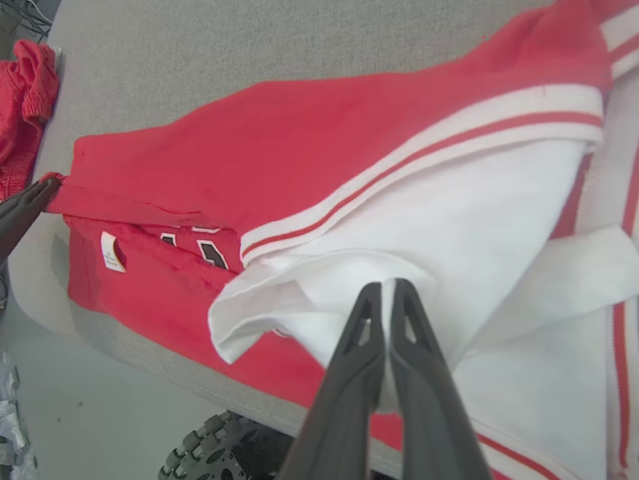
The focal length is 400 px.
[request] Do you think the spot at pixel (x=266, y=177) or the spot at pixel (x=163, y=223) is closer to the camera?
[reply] The spot at pixel (x=266, y=177)
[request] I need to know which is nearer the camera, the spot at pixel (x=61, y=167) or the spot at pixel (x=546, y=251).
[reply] The spot at pixel (x=546, y=251)
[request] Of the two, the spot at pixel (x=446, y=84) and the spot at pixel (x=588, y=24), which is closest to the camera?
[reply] The spot at pixel (x=588, y=24)
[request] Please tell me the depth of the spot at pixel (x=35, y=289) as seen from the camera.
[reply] About 476 mm
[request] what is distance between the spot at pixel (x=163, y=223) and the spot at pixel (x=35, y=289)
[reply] About 296 mm
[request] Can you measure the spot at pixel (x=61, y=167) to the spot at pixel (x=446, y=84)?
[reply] About 422 mm
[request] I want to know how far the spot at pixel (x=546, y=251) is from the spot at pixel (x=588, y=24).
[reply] About 72 mm
